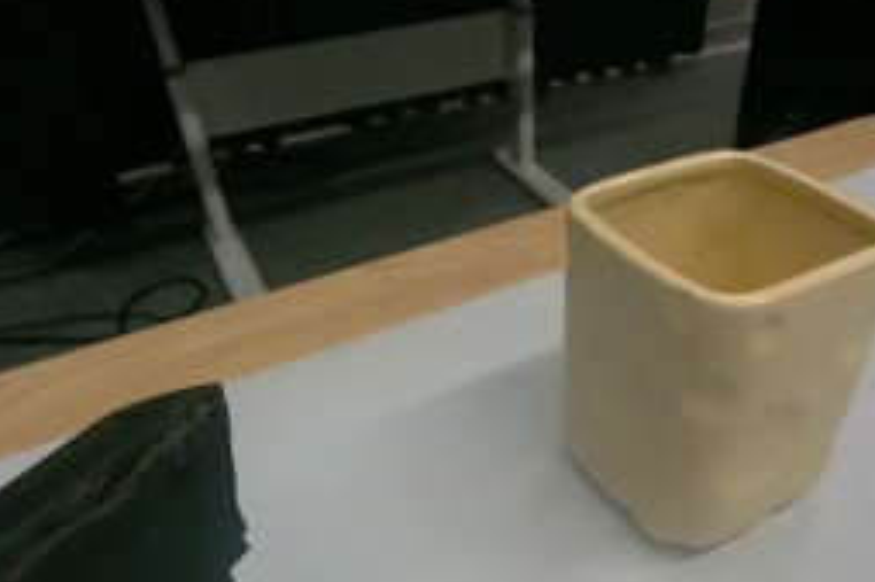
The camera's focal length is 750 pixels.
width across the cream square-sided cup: 9.8 cm
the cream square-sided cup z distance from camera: 20.3 cm
